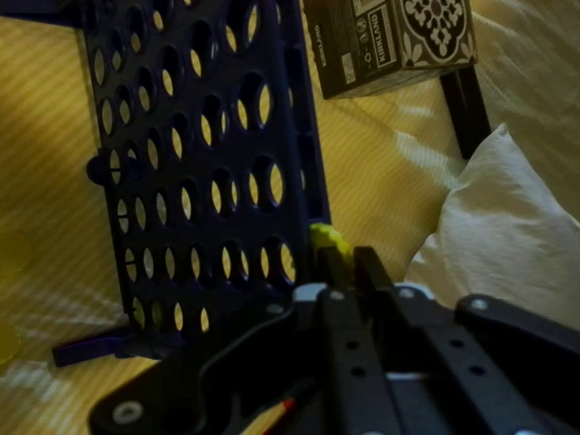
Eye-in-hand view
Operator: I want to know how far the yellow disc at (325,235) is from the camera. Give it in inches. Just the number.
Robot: 6.5
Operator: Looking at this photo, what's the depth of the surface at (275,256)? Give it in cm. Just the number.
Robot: 18.1
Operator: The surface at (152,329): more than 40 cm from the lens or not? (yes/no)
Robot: no
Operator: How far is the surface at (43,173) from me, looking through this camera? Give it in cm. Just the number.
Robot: 32.4
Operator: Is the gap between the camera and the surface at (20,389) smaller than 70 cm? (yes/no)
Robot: yes
